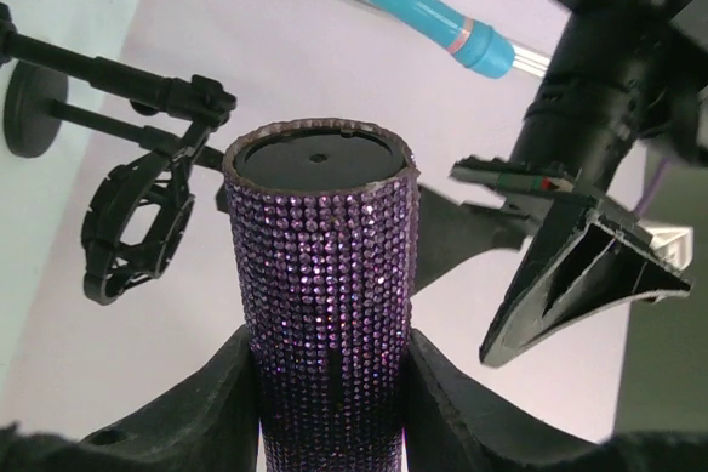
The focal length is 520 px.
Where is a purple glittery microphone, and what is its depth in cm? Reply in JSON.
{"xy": [320, 172], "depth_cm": 9.3}
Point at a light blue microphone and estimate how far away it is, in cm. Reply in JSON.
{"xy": [467, 38], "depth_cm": 51.0}
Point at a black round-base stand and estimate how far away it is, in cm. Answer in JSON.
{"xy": [39, 86], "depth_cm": 48.3}
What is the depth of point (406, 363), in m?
0.104
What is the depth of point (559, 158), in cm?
27.6
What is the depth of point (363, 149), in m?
0.100
